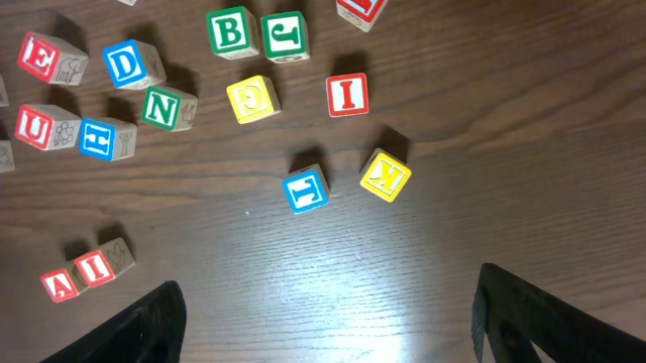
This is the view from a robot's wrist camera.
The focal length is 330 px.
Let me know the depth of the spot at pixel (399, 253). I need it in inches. around 11.9 in
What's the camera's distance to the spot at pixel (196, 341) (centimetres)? around 34.3 cm
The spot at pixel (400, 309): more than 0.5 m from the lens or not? no
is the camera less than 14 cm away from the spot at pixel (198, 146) no
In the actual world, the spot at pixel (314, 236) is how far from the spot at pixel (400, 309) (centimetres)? around 11.0 cm
